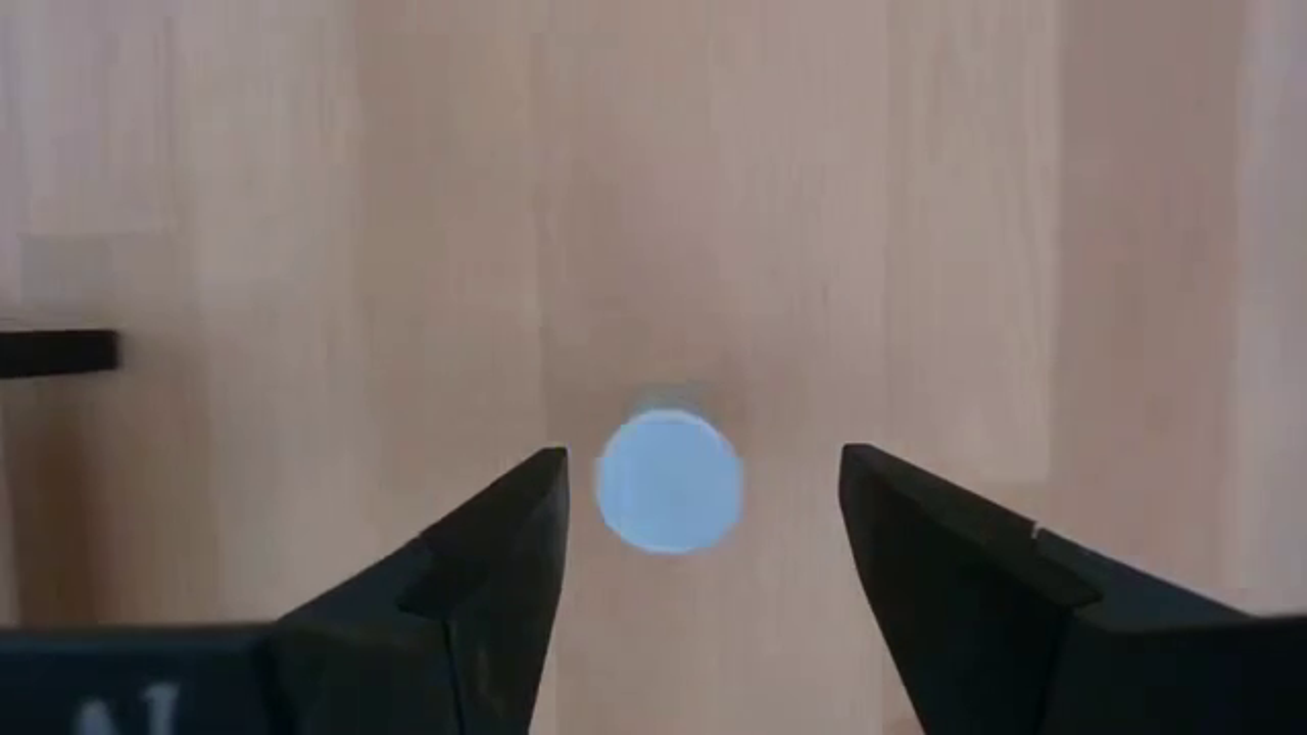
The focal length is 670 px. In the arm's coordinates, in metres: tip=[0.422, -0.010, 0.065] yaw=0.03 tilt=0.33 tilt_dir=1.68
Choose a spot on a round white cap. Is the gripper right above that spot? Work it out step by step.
Round white cap: pixel (668, 484)
Going straight down, the gripper lands at: (713, 463)
Error right in the image ≈ -0.008 m
Error up in the image ≈ -0.004 m
Image right, in the arm's axes = (cos(yaw), sin(yaw)) = (cos(0.03), sin(0.03)) = (1.000, 0.030)
Image up, in the arm's axes = (-sin(yaw), cos(yaw)) = (-0.030, 1.000)
Move = error right × image right + error up × image up = -0.008 × (1.000, 0.030) + (-0.004) × (-0.030, 1.000) = (-0.008, -0.004) m
New position = tip + move = (0.422, -0.010) + (-0.008, -0.004) = (0.414, -0.014) m
Length of the move = √((-0.008)² + (-0.004)²) = 0.009 m
Lined up (within 0.02 m)? 0.009 < 0.02, so yes
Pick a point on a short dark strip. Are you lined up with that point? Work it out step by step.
Short dark strip: pixel (58, 352)
Going straight down, the gripper lands at: (713, 463)
Error right in the image ≈ -0.161 m
Error up in the image ≈ 0.020 m
Image right, in the arm's axes = (cos(yaw), sin(yaw)) = (cos(0.03), sin(0.03)) = (1.000, 0.030)
Image up, in the arm's axes = (-sin(yaw), cos(yaw)) = (-0.030, 1.000)
Move = error right × image right + error up × image up = -0.161 × (1.000, 0.030) + 0.020 × (-0.030, 1.000) = (-0.162, 0.015) m
New position = tip + move = (0.422, -0.010) + (-0.162, 0.015) = (0.260, 0.005) m
Length of the move = √((-0.162)² + 0.015²) = 0.163 m
Lined up (within 0.02 m)? 0.163 ≥ 0.02, so no
